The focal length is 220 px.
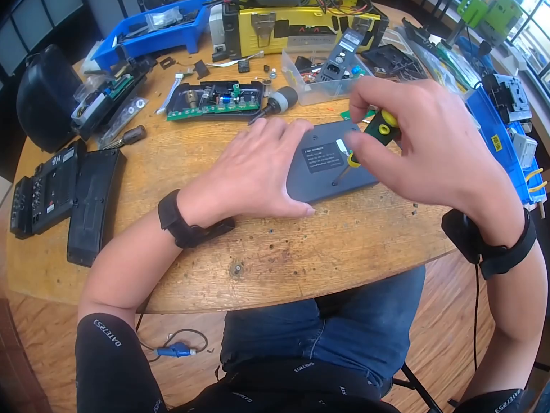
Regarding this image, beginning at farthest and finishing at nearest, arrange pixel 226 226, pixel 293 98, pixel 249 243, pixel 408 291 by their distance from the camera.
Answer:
pixel 408 291, pixel 293 98, pixel 249 243, pixel 226 226

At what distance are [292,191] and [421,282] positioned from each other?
1.582ft

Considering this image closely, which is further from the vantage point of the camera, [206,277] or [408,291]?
[408,291]

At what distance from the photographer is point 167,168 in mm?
319

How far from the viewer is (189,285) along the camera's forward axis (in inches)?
10.91

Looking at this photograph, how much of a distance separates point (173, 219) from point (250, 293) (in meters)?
0.15

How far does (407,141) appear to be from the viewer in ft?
0.40

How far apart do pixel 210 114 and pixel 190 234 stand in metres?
0.21

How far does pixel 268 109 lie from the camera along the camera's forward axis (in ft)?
1.08

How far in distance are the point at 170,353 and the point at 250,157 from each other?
101.1cm

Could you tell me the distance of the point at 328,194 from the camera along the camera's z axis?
294 mm

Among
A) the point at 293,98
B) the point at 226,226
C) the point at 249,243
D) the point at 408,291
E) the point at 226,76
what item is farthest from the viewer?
the point at 408,291

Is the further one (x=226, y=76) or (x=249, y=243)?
(x=226, y=76)

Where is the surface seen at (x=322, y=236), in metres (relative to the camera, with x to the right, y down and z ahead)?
(0.065, 0.041, 0.302)

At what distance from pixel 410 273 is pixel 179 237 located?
0.56 m

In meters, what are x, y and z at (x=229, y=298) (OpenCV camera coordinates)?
(-0.062, 0.122, 0.276)

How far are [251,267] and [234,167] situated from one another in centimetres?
13.5

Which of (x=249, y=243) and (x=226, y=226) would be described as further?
(x=249, y=243)

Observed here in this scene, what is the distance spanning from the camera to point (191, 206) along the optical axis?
0.674 feet

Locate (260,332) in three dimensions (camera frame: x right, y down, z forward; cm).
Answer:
(-3.4, 26.0, 40.9)

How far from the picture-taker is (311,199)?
0.29 m

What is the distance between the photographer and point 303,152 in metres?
0.30

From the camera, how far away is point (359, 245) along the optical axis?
0.983ft
